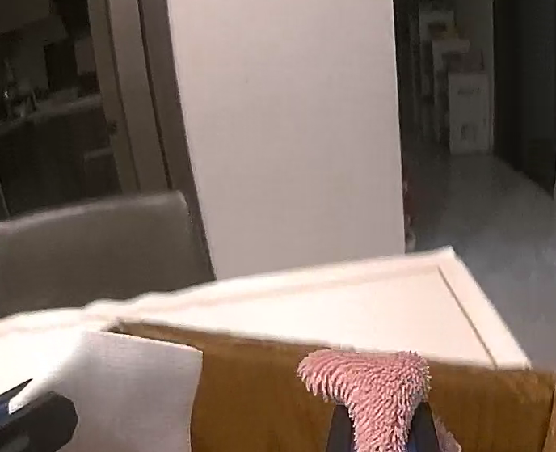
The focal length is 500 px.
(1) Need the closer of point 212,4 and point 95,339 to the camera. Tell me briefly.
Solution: Point 95,339.
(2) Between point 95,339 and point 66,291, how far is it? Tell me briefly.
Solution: Estimated: 0.53 meters.
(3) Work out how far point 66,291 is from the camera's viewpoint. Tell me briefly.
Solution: Close to 0.64 meters.
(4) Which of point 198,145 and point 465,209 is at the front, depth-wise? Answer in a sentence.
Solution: I'd say point 198,145.
